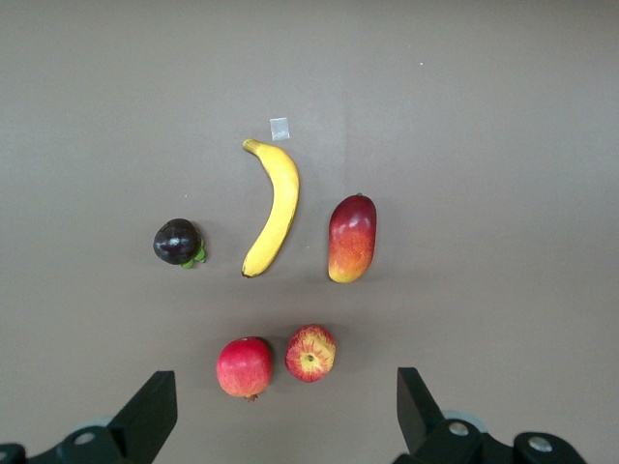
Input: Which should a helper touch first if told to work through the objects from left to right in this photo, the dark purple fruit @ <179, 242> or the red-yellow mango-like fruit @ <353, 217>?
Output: the dark purple fruit
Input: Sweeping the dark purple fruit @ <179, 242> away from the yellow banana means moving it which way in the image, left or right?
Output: left
